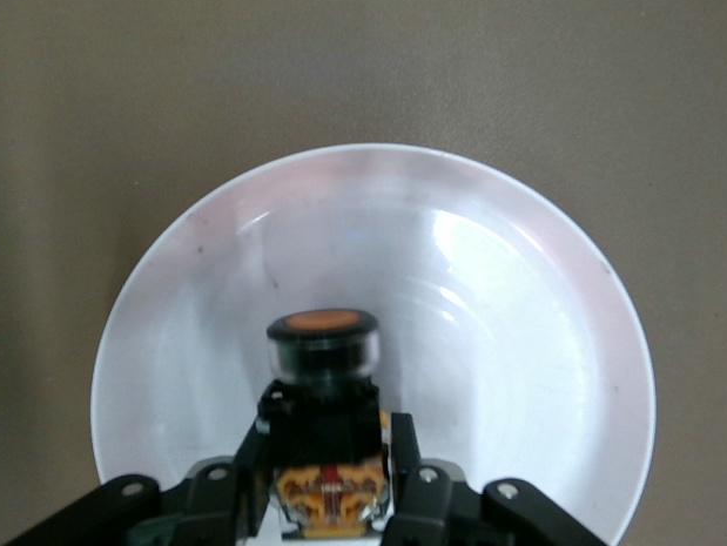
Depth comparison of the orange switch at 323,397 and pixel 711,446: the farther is pixel 711,446.
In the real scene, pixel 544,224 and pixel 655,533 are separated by 5.2 inches, point to point.
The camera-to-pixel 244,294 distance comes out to 6.1 inches.
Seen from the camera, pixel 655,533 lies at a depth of 6.8 inches.
